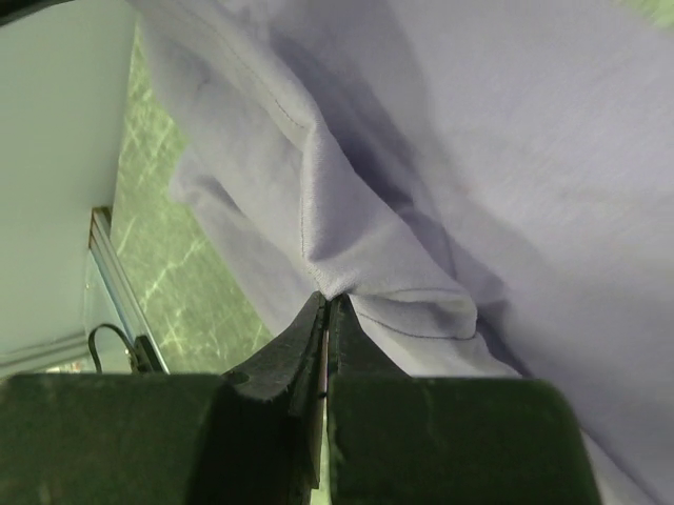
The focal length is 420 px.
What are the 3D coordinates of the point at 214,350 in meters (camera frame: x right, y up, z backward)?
(-0.114, -0.087, -0.359)

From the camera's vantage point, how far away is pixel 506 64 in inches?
5.66

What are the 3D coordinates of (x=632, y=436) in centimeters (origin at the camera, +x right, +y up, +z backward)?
(9.5, -6.1, -13.5)

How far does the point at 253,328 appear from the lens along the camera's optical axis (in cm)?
30.4

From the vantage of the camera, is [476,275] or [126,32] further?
[126,32]

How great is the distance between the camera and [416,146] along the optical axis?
17.6 centimetres

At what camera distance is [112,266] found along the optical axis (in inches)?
21.11

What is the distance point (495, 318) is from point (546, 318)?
20 millimetres

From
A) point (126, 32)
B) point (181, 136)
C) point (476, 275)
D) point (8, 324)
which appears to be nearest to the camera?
point (476, 275)

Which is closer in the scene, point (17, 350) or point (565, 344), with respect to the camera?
point (565, 344)

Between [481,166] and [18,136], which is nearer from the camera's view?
[481,166]

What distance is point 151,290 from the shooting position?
1.476 feet

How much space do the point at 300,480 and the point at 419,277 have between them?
91 millimetres

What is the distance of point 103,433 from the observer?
3.1 centimetres

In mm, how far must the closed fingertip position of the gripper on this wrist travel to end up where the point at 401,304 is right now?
30

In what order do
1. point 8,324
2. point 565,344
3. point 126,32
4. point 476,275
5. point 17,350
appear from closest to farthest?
point 565,344 → point 476,275 → point 126,32 → point 8,324 → point 17,350

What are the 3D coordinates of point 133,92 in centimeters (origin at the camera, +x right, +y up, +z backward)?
(-20.6, 15.4, -39.8)

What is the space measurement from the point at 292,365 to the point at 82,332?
789 mm

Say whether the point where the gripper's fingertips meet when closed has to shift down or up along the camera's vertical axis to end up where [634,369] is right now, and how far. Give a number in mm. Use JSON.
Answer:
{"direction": "down", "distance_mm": 20}

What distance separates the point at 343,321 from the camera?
0.11 m

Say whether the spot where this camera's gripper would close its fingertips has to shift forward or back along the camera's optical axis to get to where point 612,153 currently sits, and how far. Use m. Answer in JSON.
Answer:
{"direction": "back", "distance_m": 0.023}

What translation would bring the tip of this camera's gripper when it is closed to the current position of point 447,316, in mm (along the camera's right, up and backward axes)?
(44, -7, -9)

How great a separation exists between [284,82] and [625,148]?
128 millimetres

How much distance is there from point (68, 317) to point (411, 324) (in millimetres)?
709

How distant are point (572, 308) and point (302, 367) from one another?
0.11 m

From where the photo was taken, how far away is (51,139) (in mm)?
452

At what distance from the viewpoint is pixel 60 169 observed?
485mm
